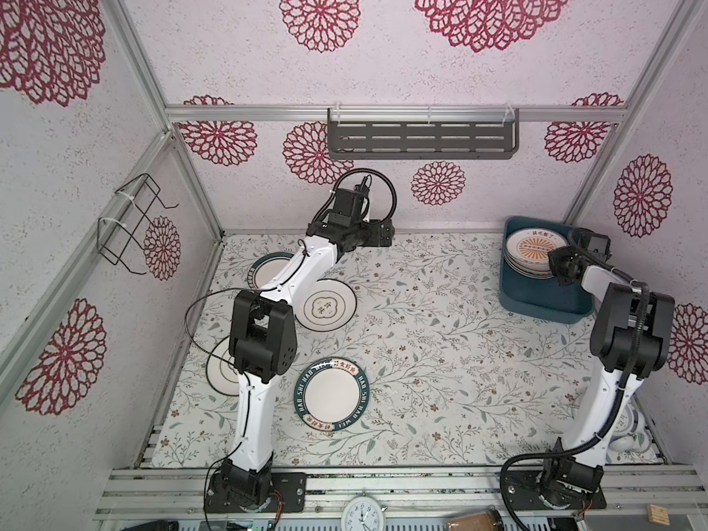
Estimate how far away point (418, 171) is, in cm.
112.5
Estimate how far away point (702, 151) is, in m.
0.767
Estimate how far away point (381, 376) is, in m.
0.923
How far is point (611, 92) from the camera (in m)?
0.938
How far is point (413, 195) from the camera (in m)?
1.194
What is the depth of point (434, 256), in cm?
118.5
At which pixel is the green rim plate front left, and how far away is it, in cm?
(331, 404), 86.8 cm
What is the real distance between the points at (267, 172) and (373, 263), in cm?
42.6
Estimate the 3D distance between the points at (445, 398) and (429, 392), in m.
0.040
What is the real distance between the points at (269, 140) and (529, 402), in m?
0.960
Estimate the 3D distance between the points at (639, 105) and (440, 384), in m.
0.859
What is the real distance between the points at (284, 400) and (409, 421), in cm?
30.0
